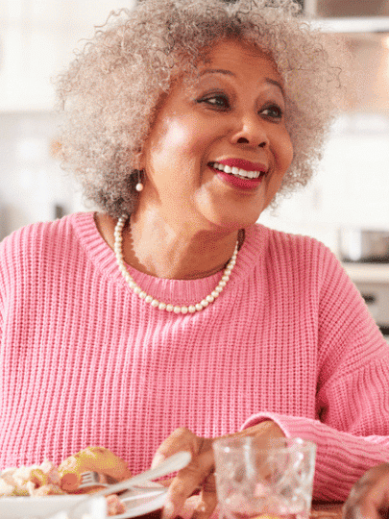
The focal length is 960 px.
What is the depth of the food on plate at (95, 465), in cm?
91.6
